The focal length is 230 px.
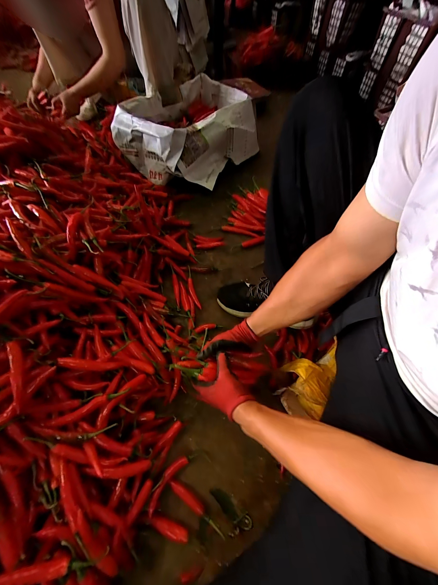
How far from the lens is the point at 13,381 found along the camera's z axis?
391mm

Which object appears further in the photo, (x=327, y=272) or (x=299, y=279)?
(x=299, y=279)

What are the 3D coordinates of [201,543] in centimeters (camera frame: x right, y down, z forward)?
(-3.4, 49.0, 44.3)

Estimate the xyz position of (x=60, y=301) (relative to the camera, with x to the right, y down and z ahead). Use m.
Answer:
(-0.353, 0.020, 0.503)

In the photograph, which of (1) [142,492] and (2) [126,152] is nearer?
(1) [142,492]

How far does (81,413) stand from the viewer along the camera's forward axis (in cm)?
42.8

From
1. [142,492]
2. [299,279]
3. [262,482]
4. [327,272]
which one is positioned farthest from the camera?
[262,482]

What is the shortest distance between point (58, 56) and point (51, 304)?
1366 millimetres

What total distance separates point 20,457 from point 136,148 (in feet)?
3.277

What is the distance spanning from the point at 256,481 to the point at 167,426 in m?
0.226

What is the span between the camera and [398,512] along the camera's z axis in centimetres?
21.5

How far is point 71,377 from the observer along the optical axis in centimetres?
45.4

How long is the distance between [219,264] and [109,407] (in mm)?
516

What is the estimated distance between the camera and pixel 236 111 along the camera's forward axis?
86.9 cm

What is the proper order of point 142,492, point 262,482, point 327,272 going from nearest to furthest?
1. point 327,272
2. point 142,492
3. point 262,482

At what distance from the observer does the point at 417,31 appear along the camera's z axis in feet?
3.483

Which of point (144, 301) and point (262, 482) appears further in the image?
point (144, 301)

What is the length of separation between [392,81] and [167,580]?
2.108 metres

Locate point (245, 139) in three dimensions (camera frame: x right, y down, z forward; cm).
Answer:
(11.0, -64.7, 95.7)

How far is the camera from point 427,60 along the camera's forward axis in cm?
18.8

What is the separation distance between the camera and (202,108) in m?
1.062

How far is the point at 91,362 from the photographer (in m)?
0.451

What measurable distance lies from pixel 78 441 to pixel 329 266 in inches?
21.22
